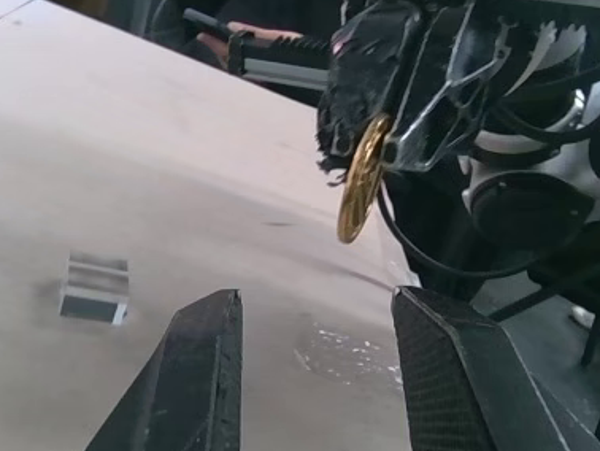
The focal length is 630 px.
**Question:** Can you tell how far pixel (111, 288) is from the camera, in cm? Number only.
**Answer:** 28.1

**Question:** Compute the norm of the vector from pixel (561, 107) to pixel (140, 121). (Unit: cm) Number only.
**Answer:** 30.3

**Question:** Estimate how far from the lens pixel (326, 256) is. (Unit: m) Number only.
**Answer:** 0.414

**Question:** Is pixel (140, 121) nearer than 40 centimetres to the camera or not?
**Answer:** no

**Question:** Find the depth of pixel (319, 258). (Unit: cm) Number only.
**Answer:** 41.0

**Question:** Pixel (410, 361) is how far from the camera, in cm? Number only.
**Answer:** 9.1

